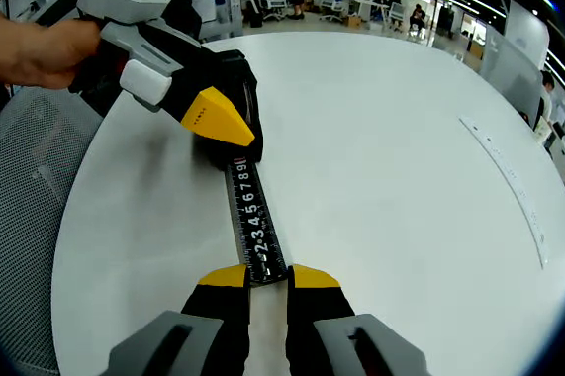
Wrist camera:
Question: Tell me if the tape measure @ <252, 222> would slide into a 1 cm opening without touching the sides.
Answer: No.

